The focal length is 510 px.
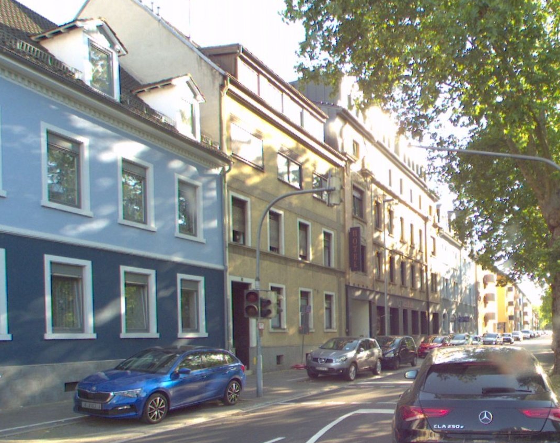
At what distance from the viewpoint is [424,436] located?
4.03 meters

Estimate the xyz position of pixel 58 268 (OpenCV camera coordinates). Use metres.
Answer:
(-5.55, 1.33, 14.83)

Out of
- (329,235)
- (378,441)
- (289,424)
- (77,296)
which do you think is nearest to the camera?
(378,441)

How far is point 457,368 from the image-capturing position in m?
4.40

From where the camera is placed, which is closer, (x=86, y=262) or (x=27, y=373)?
(x=27, y=373)

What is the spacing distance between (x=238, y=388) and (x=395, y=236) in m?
26.0

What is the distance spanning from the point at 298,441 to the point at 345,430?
3.08 ft

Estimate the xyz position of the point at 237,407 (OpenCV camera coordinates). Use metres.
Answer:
(-1.03, 4.49, 12.48)

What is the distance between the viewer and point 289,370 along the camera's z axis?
22176 millimetres

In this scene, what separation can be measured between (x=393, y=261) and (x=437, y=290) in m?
11.6

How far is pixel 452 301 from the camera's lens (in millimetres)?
50976

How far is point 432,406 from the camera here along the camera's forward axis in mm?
4101

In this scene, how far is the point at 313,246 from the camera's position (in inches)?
1031

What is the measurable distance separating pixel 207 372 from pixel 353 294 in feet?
59.5

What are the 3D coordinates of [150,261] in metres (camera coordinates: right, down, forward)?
(-3.87, 1.32, 17.26)

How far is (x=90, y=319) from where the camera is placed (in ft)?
49.6

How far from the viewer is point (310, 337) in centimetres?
2471

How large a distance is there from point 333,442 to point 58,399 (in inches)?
367

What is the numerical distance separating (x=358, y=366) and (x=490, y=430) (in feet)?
49.5

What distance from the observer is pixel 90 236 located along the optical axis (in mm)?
15689

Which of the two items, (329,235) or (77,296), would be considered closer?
(77,296)

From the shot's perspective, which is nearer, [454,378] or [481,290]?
[454,378]

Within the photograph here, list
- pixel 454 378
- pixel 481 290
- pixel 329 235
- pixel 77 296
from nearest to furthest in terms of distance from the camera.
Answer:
pixel 454 378 < pixel 77 296 < pixel 329 235 < pixel 481 290
